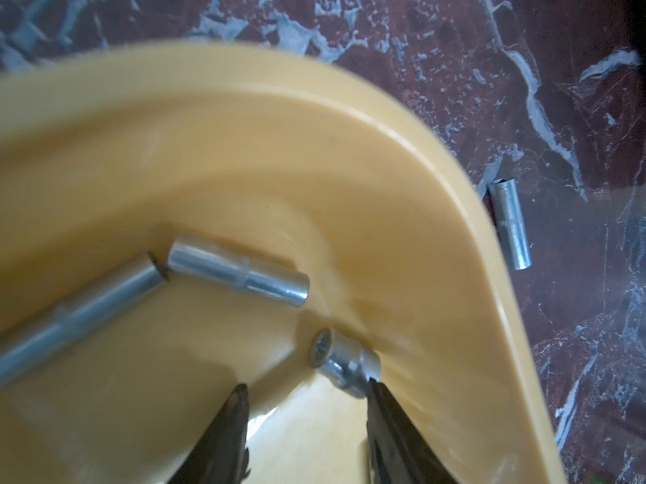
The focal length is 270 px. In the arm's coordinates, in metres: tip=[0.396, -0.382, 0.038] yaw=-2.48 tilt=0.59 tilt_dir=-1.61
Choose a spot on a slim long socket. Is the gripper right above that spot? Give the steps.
Slim long socket: pixel (64, 319)
Going straight down, the gripper lands at: (296, 376)
Offset right in the image ≈ -0.068 m
Offset up in the image ≈ 0.033 m
Image right, in the arm's axes = (cos(yaw), sin(yaw)) = (cos(-2.48), sin(-2.48)) = (-0.789, -0.614)
Image up, in the arm's axes = (-sin(yaw), cos(yaw)) = (0.614, -0.789)
Move = offset right · image right + offset up · image up = -0.068 · (-0.789, -0.614) + 0.033 · (0.614, -0.789) = (0.074, 0.016) m
Target = tip + move = (0.396, -0.382) + (0.074, 0.016) = (0.470, -0.366) m
Distance to move = √(0.074² + 0.016²) = 0.076 m
Lined up (within 0.02 m)? 0.076 ≥ 0.02, so no
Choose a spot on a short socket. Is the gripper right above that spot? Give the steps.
Short socket: pixel (349, 361)
Going straight down, the gripper lands at: (296, 376)
Offset right in the image ≈ 0.015 m
Offset up in the image ≈ 0.010 m
Image right, in the arm's axes = (cos(yaw), sin(yaw)) = (cos(-2.48), sin(-2.48)) = (-0.789, -0.614)
Image up, in the arm's axes = (-sin(yaw), cos(yaw)) = (0.614, -0.789)
Move = offset right · image right + offset up · image up = 0.015 · (-0.789, -0.614) + 0.010 · (0.614, -0.789) = (-0.006, -0.017) m
Target = tip + move = (0.396, -0.382) + (-0.006, -0.017) = (0.390, -0.399) m
Distance to move = √((-0.006)² + (-0.017)²) = 0.018 m
Lined up (within 0.02 m)? 0.018 < 0.02, so yes
